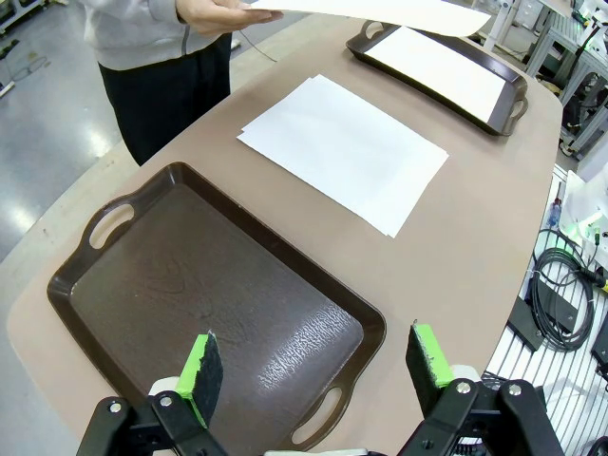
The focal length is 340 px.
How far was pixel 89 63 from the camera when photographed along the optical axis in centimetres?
204.0

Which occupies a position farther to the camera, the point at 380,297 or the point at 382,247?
the point at 382,247

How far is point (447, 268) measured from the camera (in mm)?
462

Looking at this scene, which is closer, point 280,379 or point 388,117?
point 280,379

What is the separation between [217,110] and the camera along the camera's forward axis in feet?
1.88

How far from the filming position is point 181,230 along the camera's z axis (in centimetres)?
46.2

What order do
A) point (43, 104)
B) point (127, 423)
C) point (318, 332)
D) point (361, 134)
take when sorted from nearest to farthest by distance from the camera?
point (127, 423) → point (318, 332) → point (361, 134) → point (43, 104)

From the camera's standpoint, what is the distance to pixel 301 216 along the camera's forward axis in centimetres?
48.6

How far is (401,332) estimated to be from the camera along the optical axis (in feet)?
1.37

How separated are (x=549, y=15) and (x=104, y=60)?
240.5 centimetres

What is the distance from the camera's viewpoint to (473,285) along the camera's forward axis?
0.45 metres

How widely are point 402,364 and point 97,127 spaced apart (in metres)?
2.05

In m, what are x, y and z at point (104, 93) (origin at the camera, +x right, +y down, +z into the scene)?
(-1.302, -0.905, 1.865)

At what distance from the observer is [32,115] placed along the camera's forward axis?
1.81 m

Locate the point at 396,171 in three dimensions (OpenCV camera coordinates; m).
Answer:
(0.152, -0.096, 0.533)

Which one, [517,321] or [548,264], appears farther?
[548,264]

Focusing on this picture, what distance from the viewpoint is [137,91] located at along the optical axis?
1.997 feet

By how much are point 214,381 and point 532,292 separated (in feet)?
2.25

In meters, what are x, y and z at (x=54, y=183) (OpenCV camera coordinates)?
(-1.383, -0.265, 1.553)

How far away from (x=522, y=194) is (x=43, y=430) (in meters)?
1.84

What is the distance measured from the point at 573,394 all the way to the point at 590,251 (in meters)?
0.35

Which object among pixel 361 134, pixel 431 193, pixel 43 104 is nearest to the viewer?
pixel 431 193

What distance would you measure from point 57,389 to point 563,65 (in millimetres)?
2836
